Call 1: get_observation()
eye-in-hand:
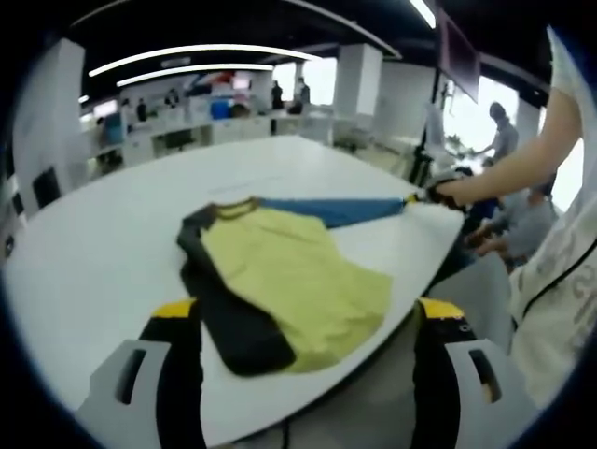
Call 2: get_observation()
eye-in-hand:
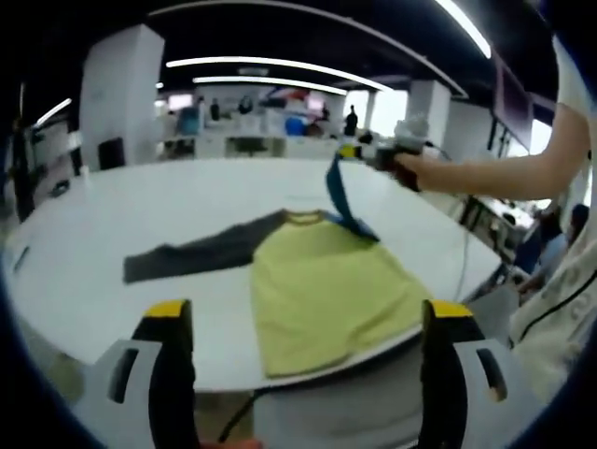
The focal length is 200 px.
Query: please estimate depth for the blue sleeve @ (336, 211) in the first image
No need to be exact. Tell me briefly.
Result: Roughly 527 mm.
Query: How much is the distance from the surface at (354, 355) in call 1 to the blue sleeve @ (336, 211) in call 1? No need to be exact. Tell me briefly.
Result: ~368 mm
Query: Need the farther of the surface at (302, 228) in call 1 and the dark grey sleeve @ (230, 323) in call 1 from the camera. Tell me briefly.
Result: the surface at (302, 228) in call 1
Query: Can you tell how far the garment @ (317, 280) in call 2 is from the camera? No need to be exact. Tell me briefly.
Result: 378 mm or so.
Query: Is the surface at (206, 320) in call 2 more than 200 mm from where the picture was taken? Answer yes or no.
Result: Yes.
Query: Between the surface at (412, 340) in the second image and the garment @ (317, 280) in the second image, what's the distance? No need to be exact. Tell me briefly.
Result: The distance is about 225 mm.
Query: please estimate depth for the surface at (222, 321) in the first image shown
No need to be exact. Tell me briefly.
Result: Close to 236 mm.
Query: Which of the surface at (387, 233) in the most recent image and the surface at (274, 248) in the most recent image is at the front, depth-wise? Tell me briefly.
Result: Should be the surface at (274, 248) in the most recent image.
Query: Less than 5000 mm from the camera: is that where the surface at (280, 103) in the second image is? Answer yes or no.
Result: No.
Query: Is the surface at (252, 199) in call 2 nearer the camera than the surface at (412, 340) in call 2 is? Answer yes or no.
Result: No.
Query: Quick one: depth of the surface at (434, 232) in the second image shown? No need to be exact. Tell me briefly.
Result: It's roughly 632 mm from the lens.
